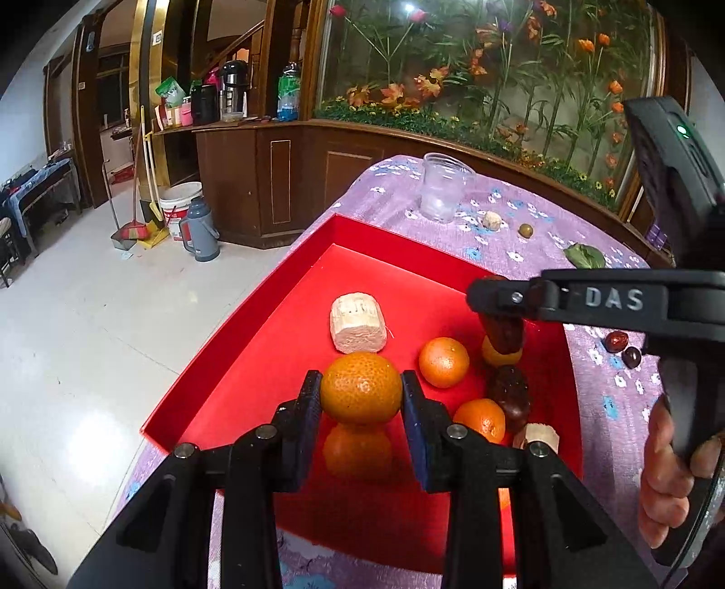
How far off is the point at <292, 268> from whoever took this picture?
20.5 centimetres.
Please tell me the depth of the point at <260, 356> as seen from the camera.
16.9 centimetres.
Less than 250 centimetres from the camera: is that where the point at <145, 272> is? (Y/N)
Y.
What's the camera depth reading for the point at <466, 132>?
108.2 centimetres.
Report the depth value at the point at <194, 365>.
12.3 centimetres.
Along the viewing direction, how far away is the point at <300, 332>?
19.0 centimetres.
